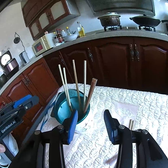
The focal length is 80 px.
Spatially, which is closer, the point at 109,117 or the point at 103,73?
the point at 109,117

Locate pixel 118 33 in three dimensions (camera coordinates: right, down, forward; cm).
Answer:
(26.1, -41.1, 49.4)

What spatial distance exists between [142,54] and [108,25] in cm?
47.1

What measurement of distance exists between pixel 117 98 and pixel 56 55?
92.9 cm

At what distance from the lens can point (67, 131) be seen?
0.07 metres

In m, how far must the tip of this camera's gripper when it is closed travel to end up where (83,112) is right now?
0.10

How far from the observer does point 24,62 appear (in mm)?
988

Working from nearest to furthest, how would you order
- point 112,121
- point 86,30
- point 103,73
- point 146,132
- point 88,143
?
1. point 146,132
2. point 112,121
3. point 88,143
4. point 103,73
5. point 86,30

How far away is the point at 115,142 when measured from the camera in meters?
0.06

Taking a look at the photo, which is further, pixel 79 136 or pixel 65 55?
pixel 65 55

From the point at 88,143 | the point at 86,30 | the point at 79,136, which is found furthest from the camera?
the point at 86,30

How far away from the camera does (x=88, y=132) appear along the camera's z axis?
267 millimetres

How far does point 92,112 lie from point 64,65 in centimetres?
83.5

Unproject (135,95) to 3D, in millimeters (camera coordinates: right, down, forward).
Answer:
(206, 44, 268)

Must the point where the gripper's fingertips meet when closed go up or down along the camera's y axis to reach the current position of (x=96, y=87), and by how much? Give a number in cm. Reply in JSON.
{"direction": "up", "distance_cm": 3.3}

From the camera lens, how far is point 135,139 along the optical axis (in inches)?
2.10

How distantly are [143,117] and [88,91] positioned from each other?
27.9 centimetres

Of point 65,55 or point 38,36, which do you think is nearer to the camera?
point 65,55

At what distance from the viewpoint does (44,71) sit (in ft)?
3.72

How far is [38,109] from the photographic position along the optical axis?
1075 mm

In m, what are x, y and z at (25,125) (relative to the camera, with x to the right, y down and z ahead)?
(-0.910, 0.595, 0.848)

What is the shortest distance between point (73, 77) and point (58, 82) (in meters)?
0.40

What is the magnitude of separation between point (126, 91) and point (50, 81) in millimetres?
1219

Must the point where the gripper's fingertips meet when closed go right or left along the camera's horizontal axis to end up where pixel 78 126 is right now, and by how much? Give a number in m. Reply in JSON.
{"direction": "left", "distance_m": 0.027}

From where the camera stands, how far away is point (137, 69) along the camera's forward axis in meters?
0.62

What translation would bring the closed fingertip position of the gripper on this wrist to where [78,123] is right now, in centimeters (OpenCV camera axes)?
(-2.5, 5.5, 7.1)

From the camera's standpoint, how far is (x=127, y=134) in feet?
0.19
